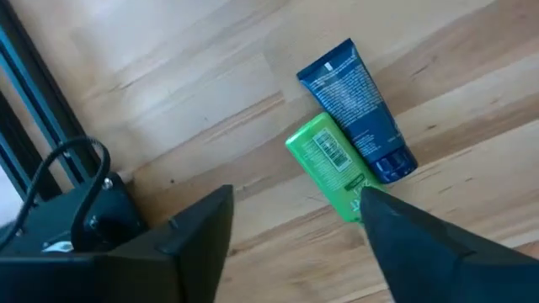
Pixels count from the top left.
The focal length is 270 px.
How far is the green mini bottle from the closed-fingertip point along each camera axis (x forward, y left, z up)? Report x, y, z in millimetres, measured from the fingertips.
78, -22, 24

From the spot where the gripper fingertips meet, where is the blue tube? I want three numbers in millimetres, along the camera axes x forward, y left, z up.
80, -35, 71

